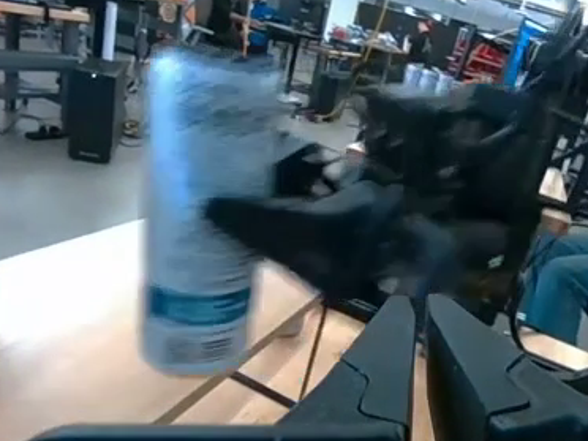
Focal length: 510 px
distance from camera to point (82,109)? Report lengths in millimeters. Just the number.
3429
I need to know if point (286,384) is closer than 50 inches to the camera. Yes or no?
yes
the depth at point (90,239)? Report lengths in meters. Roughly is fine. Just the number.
0.47
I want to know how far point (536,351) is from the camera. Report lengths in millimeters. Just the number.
718
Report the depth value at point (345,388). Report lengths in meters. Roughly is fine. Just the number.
0.07
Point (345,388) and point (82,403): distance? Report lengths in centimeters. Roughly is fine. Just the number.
27
